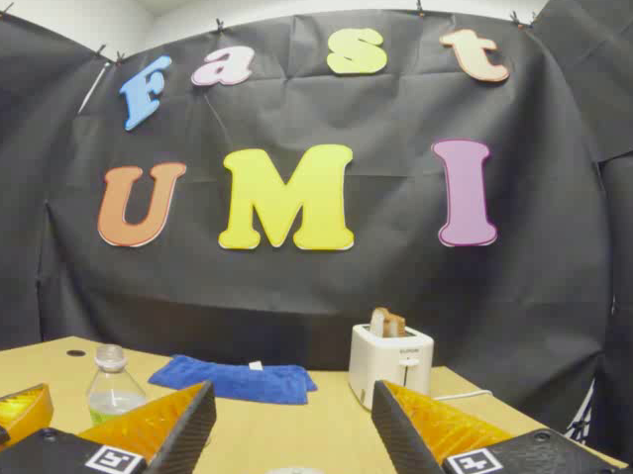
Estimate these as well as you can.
### What depth would a depth sensor at the camera report for the bottle located at (113, 386)?
206 millimetres

### Where along the depth axis is the spot at (183, 285), counting from the camera?
790 millimetres

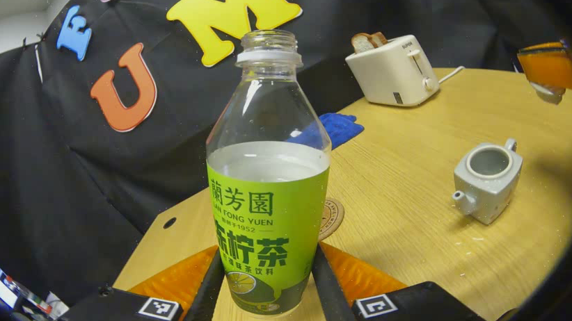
### What depth would a depth sensor at the camera report for the round wooden coaster located at (332, 217)?
279 millimetres

### Where along the depth axis is the tabletop located at (412, 215), counting from the camera?
211 millimetres

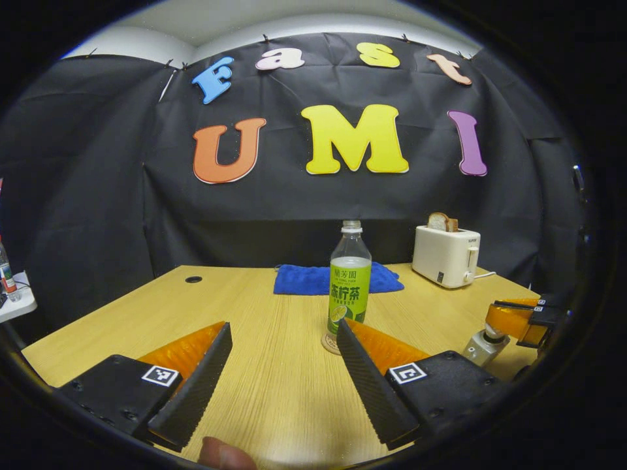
### What depth would a depth sensor at the camera report for the spot at (344, 255)?
277 millimetres

### Where along the depth axis is the spot at (228, 116), counting from the camera?
645 millimetres

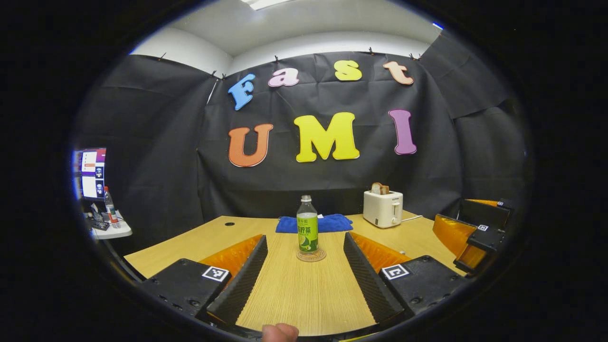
### What depth would a depth sensor at the camera report for the spot at (389, 112)?
730 millimetres

### Where along the depth axis is the round coaster located at (311, 255), counting from the camera?
382 millimetres

